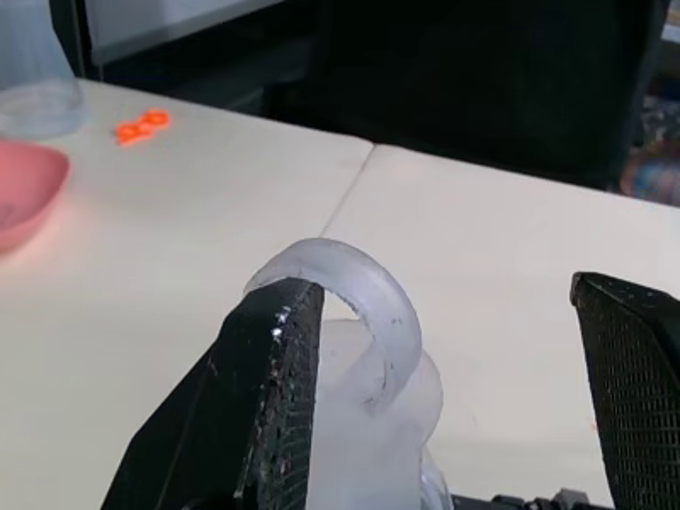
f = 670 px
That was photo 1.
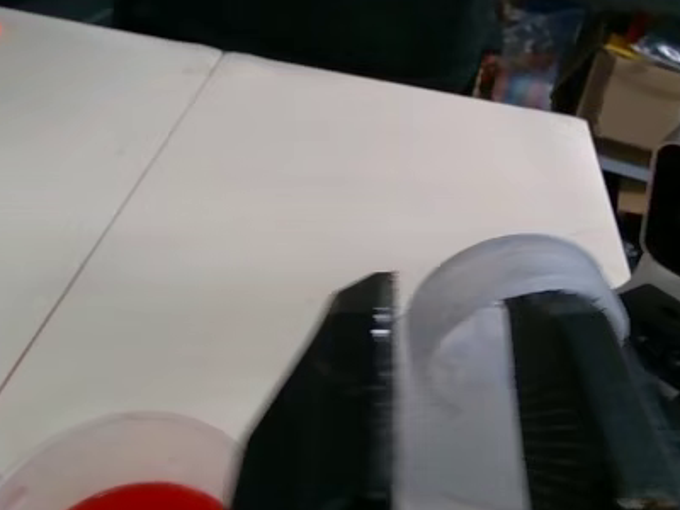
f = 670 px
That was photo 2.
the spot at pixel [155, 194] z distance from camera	0.516 m
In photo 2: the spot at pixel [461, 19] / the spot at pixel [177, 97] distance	0.333 m
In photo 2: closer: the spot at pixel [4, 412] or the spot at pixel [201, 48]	the spot at pixel [4, 412]
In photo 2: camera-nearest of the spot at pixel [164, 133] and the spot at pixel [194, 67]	the spot at pixel [164, 133]
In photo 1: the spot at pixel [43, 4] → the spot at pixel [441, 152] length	0.431 m
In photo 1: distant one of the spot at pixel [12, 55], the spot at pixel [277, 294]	the spot at pixel [12, 55]
